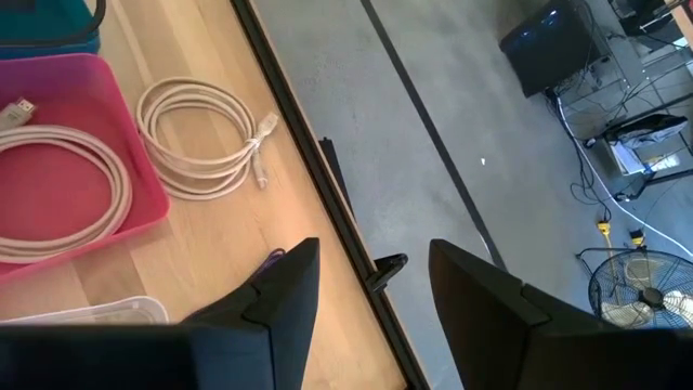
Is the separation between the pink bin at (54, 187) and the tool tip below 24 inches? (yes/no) yes
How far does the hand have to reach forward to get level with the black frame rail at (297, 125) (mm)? 417 millimetres
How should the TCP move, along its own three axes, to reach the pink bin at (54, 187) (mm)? 307 millimetres left / 64 millimetres down / 237 millimetres forward
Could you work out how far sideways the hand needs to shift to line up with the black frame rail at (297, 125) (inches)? 3.2 inches left
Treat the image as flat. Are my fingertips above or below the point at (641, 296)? above
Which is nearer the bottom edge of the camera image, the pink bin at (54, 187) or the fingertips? the fingertips
